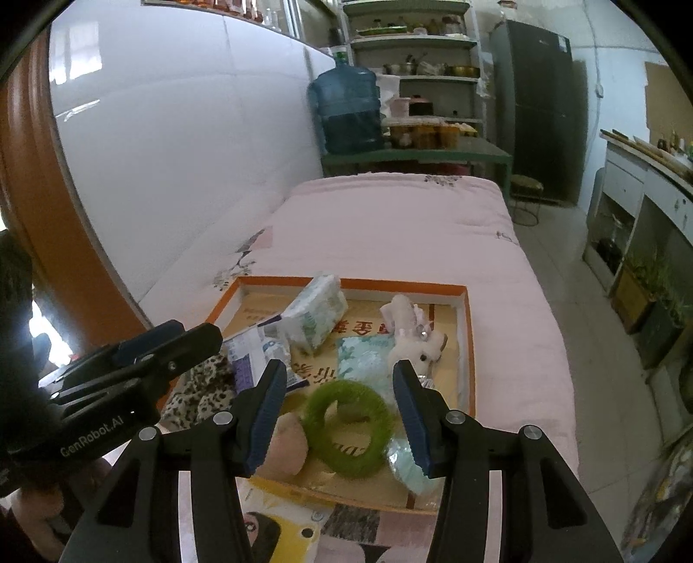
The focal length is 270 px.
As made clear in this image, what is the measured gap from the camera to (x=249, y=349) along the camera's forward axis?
262 millimetres

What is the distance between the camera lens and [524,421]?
0.587ft

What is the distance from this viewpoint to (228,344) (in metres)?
0.275

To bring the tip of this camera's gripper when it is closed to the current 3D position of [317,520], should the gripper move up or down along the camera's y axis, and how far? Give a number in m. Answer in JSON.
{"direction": "down", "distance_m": 0.127}

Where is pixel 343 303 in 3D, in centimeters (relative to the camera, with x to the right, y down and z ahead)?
(0.2, 0.8, 30.1)

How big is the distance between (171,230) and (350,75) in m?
0.929

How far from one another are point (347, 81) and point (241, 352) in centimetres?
106.9

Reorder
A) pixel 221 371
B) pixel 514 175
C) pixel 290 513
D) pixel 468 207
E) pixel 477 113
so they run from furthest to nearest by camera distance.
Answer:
pixel 477 113, pixel 514 175, pixel 468 207, pixel 221 371, pixel 290 513

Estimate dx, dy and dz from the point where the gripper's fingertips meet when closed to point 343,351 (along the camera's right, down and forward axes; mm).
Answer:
(0, 13, 107)

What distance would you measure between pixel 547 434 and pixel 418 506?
13.2cm

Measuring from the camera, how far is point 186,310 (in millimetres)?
378

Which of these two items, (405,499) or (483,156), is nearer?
(405,499)

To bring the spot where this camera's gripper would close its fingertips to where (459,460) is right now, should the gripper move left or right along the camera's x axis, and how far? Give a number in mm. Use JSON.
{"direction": "right", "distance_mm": 31}

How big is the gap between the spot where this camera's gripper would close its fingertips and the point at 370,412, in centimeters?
7.1

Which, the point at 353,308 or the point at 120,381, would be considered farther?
the point at 353,308

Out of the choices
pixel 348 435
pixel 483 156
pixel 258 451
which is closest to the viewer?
pixel 258 451

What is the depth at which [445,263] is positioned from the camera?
36.0 cm

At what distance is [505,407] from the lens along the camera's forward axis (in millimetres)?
194

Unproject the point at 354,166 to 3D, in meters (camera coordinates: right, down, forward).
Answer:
(0.054, -0.565, 1.063)

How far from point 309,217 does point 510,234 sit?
1.327ft

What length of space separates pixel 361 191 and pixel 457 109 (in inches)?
74.31

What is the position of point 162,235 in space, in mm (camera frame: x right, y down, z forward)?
(-276, -93, 335)

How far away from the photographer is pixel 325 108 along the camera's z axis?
90.6 cm

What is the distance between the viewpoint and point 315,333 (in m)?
0.260

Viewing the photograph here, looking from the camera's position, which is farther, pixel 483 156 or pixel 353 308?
pixel 483 156

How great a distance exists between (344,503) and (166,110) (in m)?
0.548

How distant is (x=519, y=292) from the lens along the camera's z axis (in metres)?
0.297
